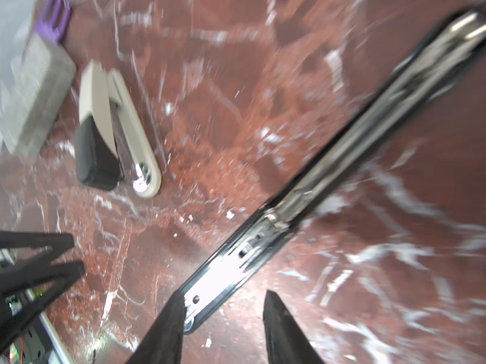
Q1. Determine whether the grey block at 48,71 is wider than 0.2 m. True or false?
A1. false

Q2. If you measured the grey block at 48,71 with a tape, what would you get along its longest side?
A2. 0.166 m.

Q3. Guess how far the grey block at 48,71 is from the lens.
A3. I'd estimate 0.271 m.

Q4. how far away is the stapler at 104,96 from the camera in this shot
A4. 0.216 m.

